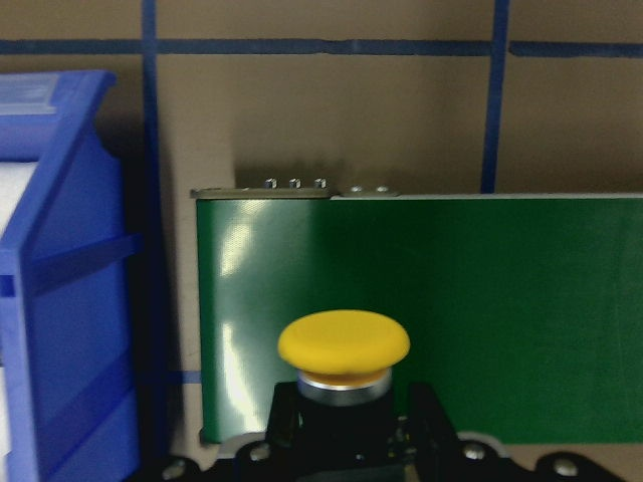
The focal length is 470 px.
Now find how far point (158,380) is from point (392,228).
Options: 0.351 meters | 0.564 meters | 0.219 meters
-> 0.219 meters
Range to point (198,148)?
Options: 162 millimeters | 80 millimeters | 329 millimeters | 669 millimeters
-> 329 millimeters
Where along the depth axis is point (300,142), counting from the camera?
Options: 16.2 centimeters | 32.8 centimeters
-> 32.8 centimeters
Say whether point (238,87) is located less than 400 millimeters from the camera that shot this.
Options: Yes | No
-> Yes
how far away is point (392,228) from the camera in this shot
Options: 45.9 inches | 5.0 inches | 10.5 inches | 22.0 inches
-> 10.5 inches
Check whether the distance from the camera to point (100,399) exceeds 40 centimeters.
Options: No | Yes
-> No
